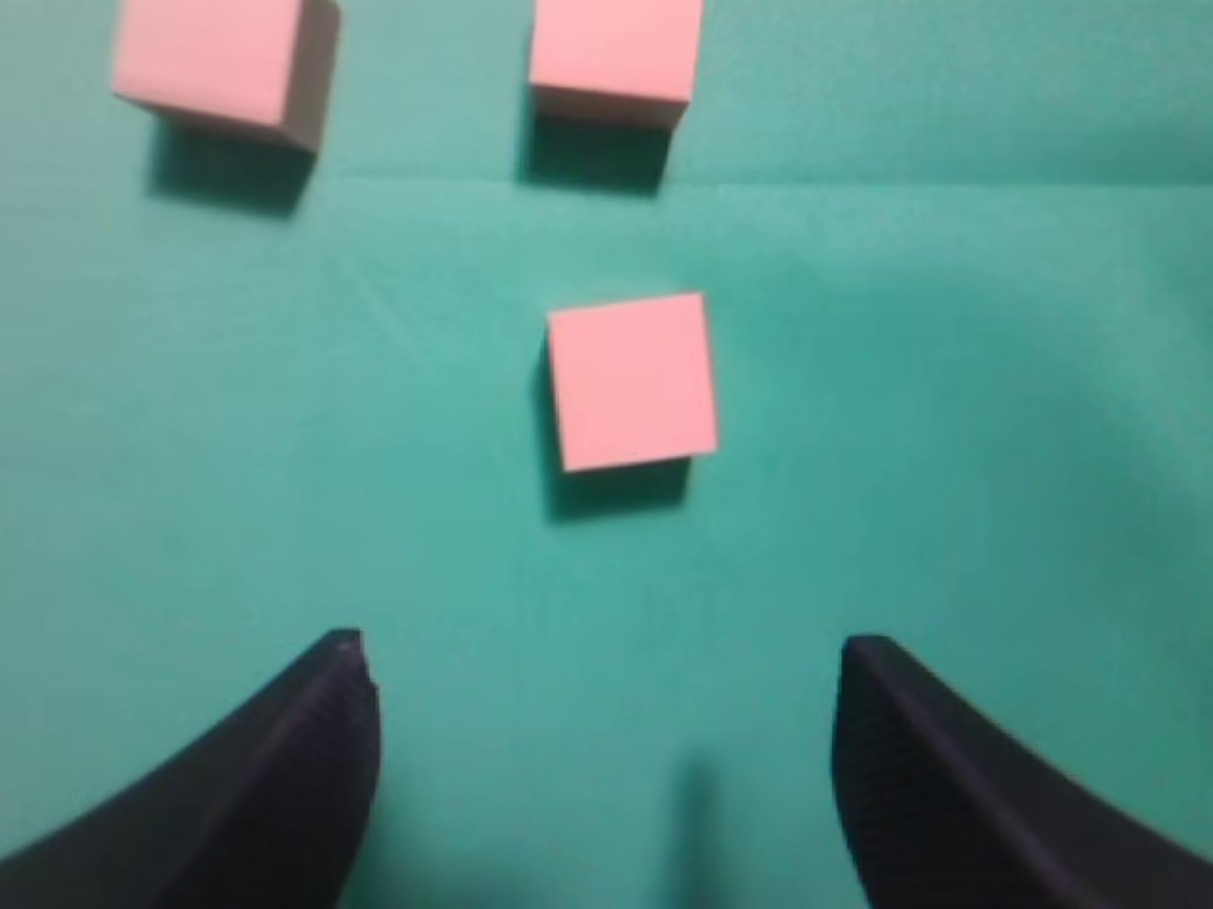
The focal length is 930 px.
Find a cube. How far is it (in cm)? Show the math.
Position in the image: (630, 360)
Endpoints: (624, 303), (643, 461)
Apparent size = √((643 − 624)² + (461 − 303)²) = 159 px
Physical size ≈ 3.0 cm
Depth = focal length × physical size ÷ apparent size = 930 × 3.0 ÷ 159 = 17.5 cm
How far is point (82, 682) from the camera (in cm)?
20.4
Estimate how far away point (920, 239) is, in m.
0.20
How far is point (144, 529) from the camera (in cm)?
20.1
